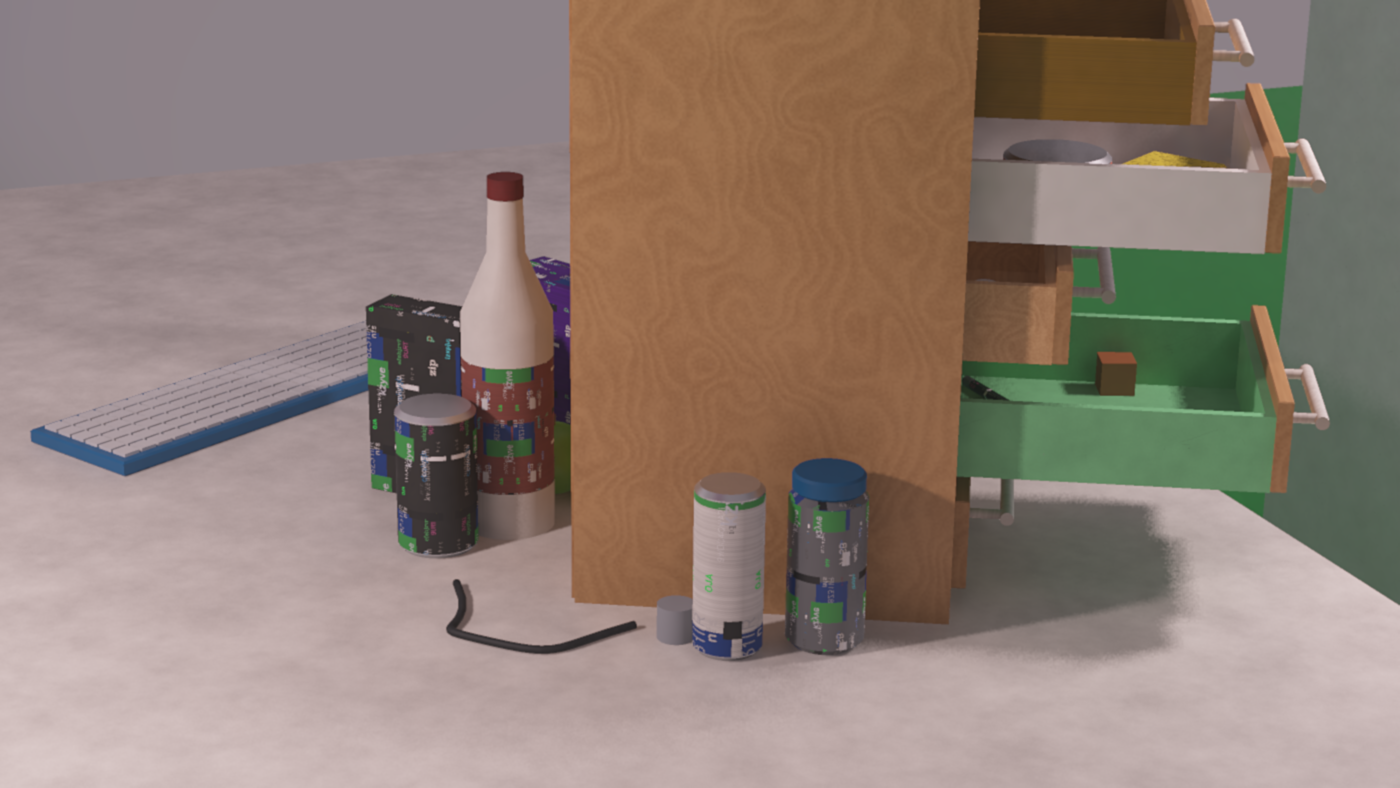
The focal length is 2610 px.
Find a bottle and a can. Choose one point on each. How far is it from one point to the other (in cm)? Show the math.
Bottle: at (510, 374), depth ≈ 211.5 cm
Can: at (436, 475), depth ≈ 209.7 cm
Gap across the image ≈ 10.0 cm
Depth gap = 211.5 - 209.7 = 1.8 cm
Distance = √(gap across the image² + depth gap²) = √(10.0² + 1.8²) = 10.2 cm
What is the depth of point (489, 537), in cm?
216.7
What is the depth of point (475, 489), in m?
2.13
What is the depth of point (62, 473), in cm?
229.2
